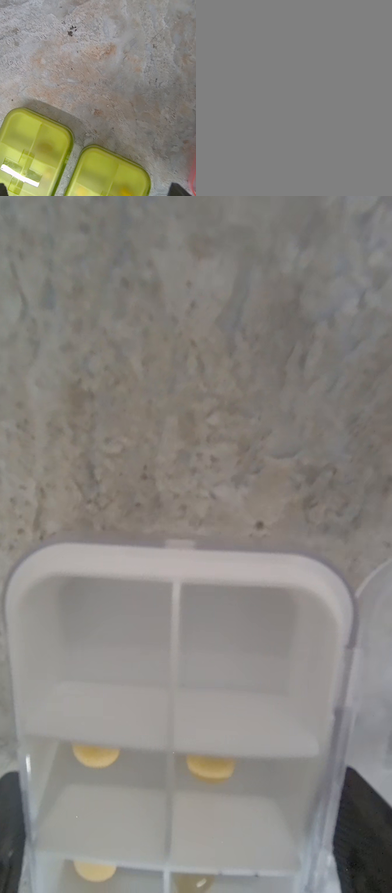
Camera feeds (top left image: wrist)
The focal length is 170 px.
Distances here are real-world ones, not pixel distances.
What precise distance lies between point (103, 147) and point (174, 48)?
0.122 meters

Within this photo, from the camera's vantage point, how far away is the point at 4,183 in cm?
15.6

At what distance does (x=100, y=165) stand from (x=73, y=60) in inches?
4.04

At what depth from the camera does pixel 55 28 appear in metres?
0.183

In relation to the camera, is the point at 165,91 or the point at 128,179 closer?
the point at 128,179

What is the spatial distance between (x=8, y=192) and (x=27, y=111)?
71 mm

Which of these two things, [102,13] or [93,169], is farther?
[102,13]

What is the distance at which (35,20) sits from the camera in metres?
0.182

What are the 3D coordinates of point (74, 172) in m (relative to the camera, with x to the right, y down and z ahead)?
(-0.024, 0.066, 0.166)

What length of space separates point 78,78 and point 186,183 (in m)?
0.149

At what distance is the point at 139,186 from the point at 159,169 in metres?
0.033

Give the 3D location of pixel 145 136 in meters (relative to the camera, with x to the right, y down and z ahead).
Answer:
(0.048, 0.037, 0.184)

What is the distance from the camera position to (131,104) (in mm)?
184

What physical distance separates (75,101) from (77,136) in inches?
1.37

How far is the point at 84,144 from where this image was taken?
0.182 meters

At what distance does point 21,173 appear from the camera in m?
0.157

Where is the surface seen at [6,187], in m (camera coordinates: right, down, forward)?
(-0.086, 0.077, 0.156)

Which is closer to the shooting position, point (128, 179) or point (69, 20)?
point (128, 179)

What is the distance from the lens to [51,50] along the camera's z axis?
0.596ft

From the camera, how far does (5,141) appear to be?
15.7 cm

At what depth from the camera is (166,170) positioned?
0.602 feet
